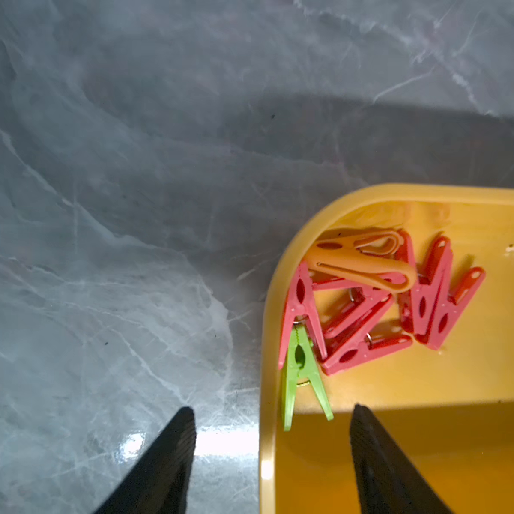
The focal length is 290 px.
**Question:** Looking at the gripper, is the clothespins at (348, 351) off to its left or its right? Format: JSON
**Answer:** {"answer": "right"}

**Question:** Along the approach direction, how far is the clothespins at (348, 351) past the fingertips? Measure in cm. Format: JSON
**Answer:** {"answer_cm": 6.2}

